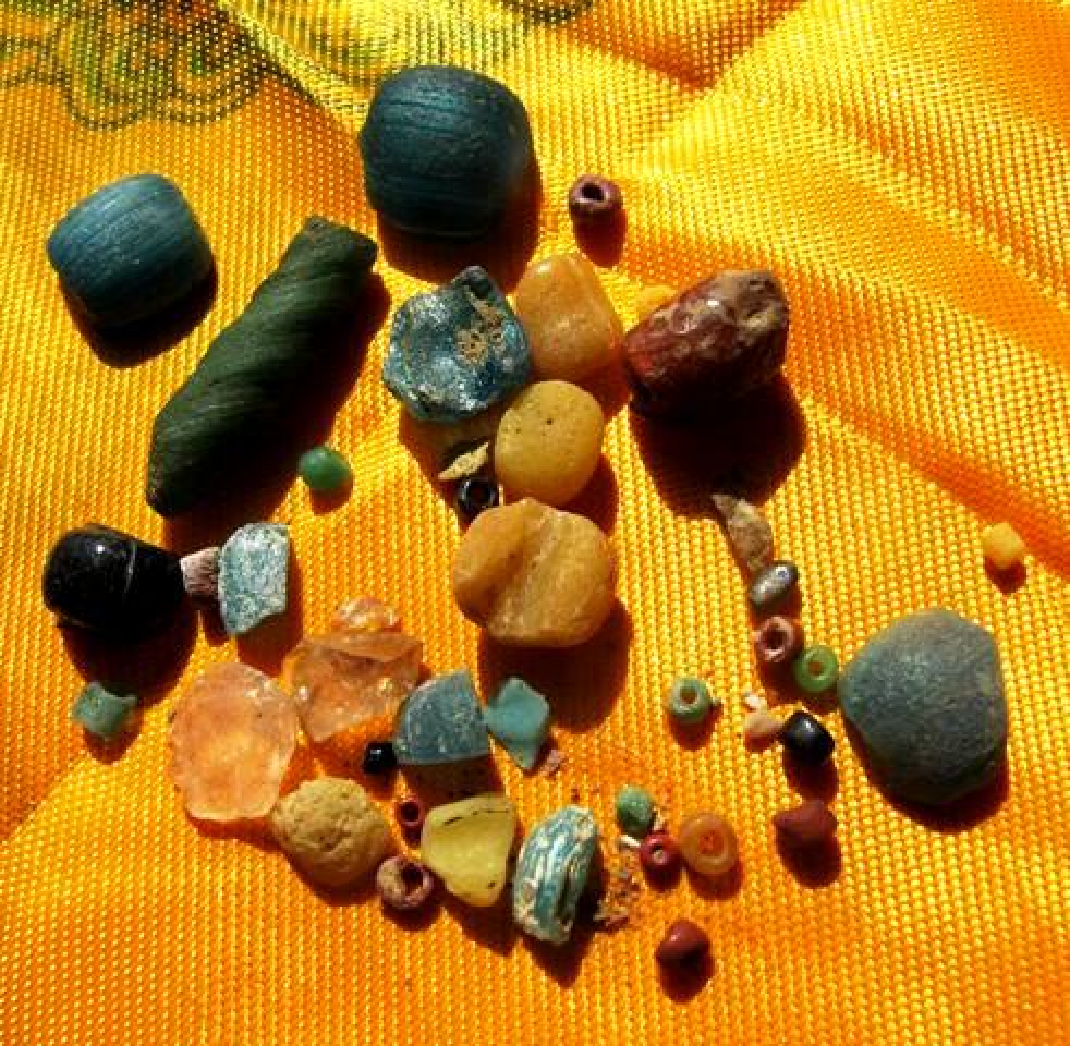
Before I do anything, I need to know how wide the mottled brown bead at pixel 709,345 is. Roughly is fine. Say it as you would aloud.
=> seven millimetres
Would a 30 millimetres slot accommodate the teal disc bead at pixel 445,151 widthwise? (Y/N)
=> Y
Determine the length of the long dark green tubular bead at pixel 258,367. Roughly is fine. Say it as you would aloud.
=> twenty-one millimetres
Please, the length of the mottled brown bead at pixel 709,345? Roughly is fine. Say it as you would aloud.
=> ten millimetres
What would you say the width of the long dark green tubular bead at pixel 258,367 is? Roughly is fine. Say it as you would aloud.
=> six millimetres
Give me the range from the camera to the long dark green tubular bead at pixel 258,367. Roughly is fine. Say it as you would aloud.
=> one hundred thirty-five millimetres
